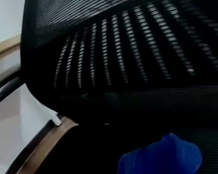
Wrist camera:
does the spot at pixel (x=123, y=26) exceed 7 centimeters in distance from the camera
yes

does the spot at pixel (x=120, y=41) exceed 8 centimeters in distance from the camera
yes

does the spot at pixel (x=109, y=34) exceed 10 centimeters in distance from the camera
yes

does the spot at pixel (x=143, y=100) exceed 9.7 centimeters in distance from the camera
yes

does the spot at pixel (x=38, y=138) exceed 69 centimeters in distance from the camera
yes

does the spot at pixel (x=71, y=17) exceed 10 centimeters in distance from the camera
yes

